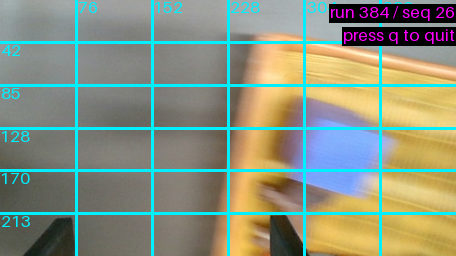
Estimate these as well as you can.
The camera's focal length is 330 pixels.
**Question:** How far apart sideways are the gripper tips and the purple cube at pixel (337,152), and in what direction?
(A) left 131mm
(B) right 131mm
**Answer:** B

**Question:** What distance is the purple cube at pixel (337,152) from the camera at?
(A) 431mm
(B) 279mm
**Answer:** B

